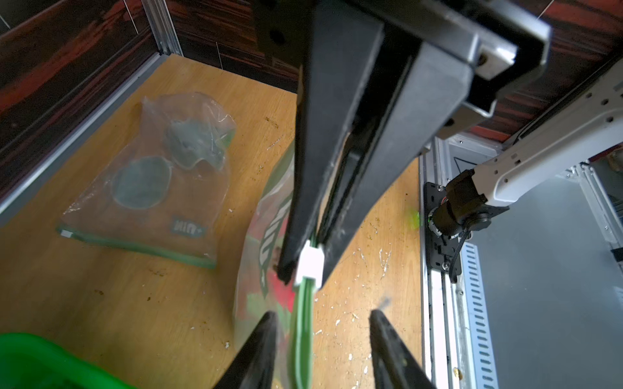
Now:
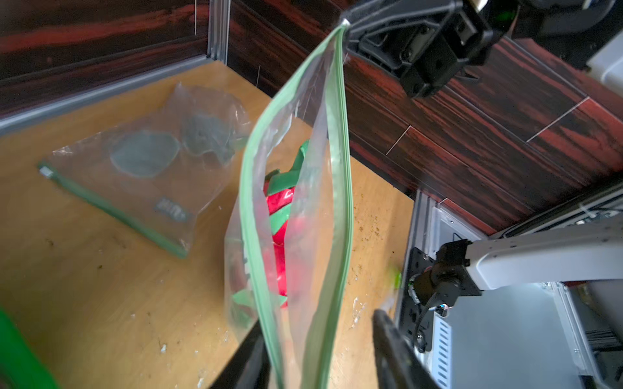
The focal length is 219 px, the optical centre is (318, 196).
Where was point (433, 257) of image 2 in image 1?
[448, 184]
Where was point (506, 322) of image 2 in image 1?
[532, 223]
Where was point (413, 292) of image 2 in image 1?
[433, 226]
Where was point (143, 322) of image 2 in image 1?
[202, 330]
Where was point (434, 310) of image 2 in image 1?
[458, 237]
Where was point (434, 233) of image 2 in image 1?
[445, 160]
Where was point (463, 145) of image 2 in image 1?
hidden
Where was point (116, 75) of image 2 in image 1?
[82, 113]
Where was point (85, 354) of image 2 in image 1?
[167, 368]
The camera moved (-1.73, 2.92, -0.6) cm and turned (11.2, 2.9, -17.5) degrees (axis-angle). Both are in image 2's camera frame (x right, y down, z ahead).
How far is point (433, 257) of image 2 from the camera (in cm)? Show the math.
In image 1: (448, 184)
Lens distortion: small
With the camera's turn undone = (448, 184) rotated by (-11.2, -2.9, 17.5) degrees = (428, 264)
Parallax in y = 264 - 257 = 7 px, too small to triangulate
Depth ≈ 55.4 cm
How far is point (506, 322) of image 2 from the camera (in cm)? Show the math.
In image 1: (532, 223)
Lens distortion: small, but non-square pixels can throw off triangulation
Depth ≈ 53.3 cm
